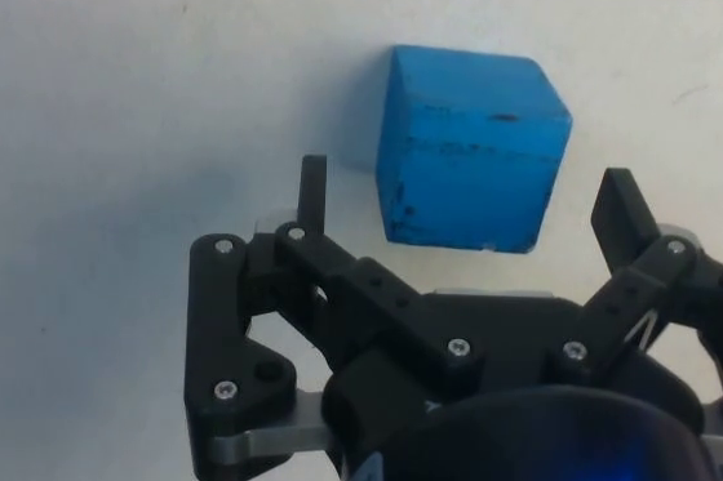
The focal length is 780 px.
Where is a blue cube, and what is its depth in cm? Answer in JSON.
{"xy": [471, 147], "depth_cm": 23.7}
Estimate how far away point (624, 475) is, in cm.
10.9
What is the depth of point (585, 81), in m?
0.28
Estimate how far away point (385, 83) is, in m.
0.28
